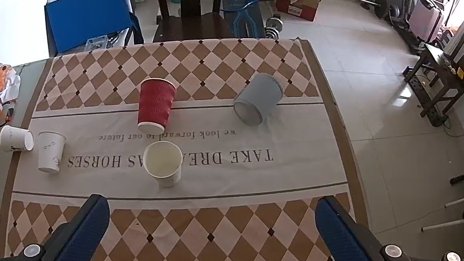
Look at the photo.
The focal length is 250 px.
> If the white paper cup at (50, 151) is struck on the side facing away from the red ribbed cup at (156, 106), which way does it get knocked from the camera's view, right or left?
right
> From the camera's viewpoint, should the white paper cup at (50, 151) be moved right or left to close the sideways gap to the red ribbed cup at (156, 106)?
right
